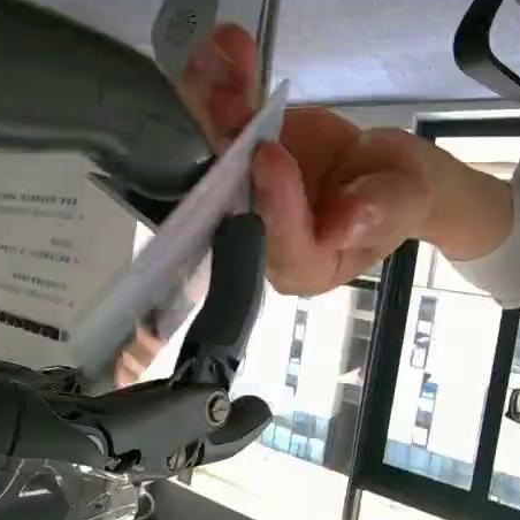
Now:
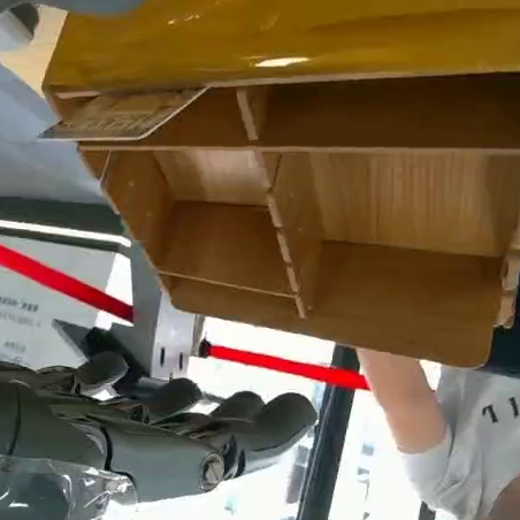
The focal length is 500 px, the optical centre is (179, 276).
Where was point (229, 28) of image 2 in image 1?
out of view
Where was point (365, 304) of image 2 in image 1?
out of view
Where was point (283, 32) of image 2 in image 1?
out of view
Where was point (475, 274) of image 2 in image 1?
out of view
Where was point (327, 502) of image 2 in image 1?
[394, 360]
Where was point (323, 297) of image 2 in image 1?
out of view
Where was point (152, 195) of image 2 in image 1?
out of view
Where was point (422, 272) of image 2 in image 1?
out of view
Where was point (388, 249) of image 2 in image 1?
out of view
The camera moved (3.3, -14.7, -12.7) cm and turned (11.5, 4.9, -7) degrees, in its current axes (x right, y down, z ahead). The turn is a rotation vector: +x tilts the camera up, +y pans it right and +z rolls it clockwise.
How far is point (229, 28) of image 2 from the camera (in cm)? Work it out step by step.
Match in image 1: out of view, so can't triangulate
Depth by eye: about 18.6 cm
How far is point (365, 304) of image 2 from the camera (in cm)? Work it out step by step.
Match in image 1: out of view, so can't triangulate
Depth by eye: about 28.0 cm
